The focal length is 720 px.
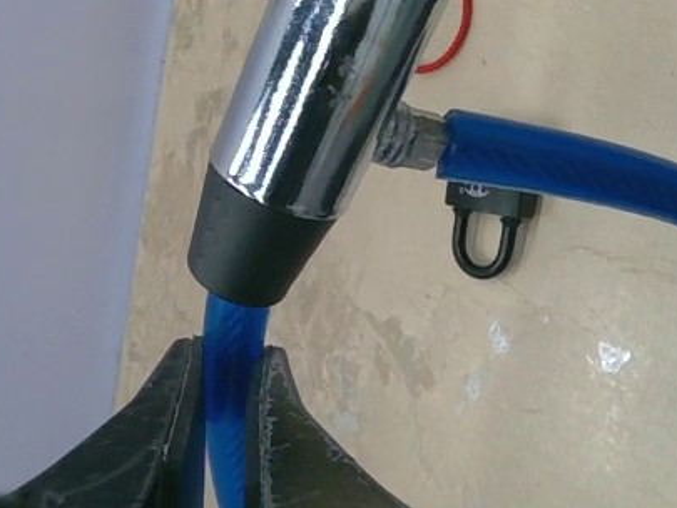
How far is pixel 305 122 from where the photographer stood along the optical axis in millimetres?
102

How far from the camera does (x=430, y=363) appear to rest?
0.483 meters

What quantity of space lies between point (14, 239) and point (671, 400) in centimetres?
61.3

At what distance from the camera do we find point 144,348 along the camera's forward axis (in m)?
0.761

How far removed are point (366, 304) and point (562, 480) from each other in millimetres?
175

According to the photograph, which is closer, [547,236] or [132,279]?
[547,236]

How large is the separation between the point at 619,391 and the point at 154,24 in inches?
23.56

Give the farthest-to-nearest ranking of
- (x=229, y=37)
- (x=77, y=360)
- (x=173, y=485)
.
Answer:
(x=77, y=360)
(x=229, y=37)
(x=173, y=485)

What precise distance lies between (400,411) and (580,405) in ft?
0.430

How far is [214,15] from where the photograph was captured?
2.223ft

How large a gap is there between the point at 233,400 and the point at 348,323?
0.411 m

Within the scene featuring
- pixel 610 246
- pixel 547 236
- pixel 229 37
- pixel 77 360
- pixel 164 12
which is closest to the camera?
pixel 610 246

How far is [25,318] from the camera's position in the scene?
0.747 m

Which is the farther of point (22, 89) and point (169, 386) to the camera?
point (22, 89)

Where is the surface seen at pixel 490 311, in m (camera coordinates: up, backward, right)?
(-0.035, -0.451, 0.091)

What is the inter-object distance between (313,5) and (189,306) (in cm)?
62.2

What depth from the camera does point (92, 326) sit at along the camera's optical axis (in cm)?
80.5

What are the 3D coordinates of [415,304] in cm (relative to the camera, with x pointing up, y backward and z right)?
(-3.4, -49.3, 5.0)

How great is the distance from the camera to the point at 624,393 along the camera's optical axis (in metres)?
0.391

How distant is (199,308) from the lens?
68.5cm

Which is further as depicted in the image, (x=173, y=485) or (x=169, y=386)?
(x=169, y=386)

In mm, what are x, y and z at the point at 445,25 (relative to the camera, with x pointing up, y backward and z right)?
(150, -476, 69)

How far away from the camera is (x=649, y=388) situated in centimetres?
38.3
